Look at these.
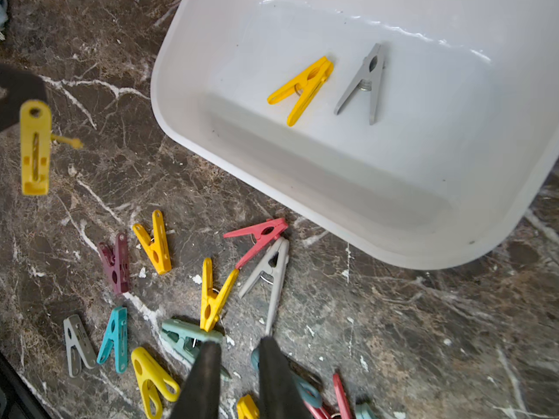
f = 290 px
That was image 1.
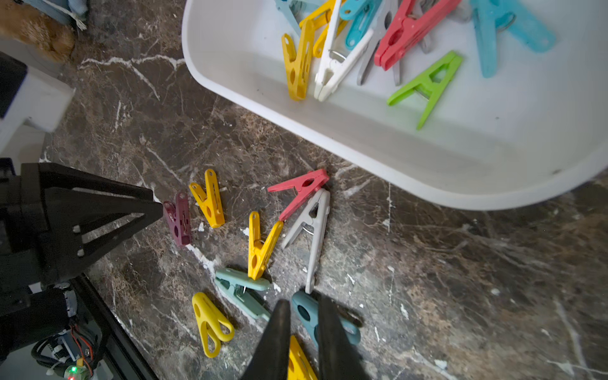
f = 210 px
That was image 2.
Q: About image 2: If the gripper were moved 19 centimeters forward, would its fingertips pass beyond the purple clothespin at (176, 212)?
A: Yes.
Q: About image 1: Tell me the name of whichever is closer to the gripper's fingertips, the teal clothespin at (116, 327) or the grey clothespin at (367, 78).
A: The grey clothespin.
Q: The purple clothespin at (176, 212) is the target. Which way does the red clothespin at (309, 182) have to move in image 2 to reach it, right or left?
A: Left.
